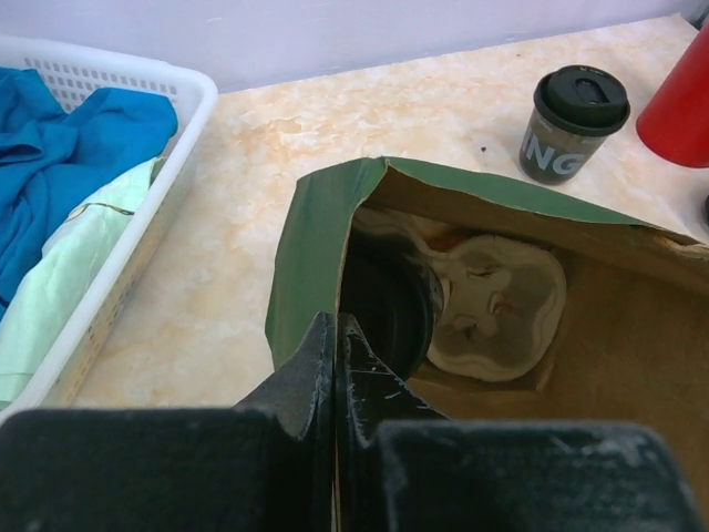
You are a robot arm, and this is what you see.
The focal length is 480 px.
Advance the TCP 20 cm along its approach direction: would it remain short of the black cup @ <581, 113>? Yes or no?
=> Yes
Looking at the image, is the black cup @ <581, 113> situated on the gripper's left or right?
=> My answer: right.
